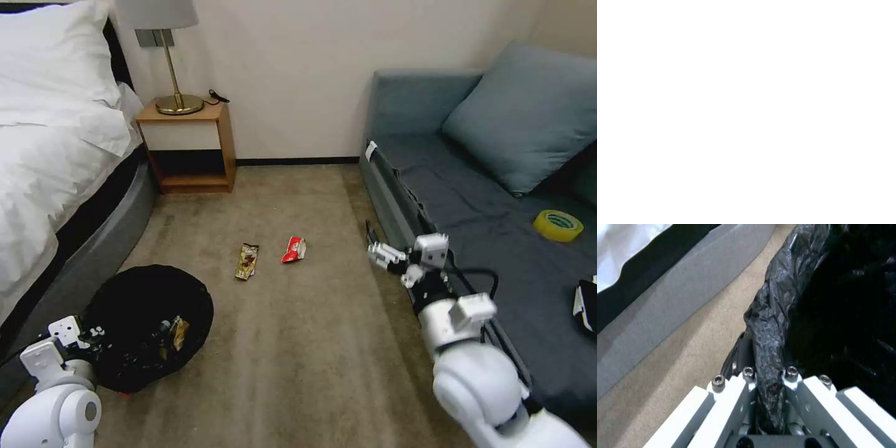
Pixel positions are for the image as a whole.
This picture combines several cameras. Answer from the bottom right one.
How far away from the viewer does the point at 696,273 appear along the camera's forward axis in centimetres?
49.5

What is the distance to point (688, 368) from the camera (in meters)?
0.479

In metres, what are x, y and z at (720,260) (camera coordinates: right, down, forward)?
(-0.096, -0.212, 0.566)

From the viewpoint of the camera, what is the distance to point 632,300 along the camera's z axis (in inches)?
13.50

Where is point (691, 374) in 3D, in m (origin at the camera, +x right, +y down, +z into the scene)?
(-0.170, 0.091, 0.470)

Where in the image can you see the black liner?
(771, 326)

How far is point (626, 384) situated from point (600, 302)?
24.1 cm

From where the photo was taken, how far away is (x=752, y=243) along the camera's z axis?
691 mm

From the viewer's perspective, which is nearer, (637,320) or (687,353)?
(637,320)

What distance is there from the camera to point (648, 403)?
424 mm

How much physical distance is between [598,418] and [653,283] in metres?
0.311

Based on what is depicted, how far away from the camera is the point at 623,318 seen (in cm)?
36.7

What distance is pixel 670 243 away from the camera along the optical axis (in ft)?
1.224

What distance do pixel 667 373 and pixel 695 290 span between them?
8.96 inches

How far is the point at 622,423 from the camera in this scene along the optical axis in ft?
1.302

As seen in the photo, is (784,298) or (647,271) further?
(647,271)

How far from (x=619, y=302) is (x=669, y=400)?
23.0 cm

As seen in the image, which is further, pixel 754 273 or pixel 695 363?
pixel 754 273
